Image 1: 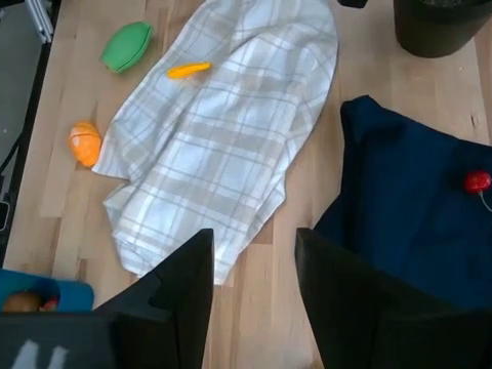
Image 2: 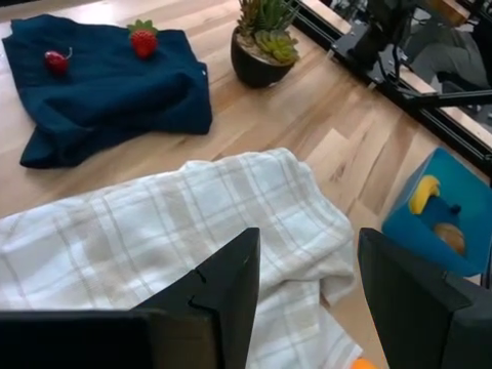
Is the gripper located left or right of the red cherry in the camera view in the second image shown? right
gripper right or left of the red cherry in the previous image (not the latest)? left
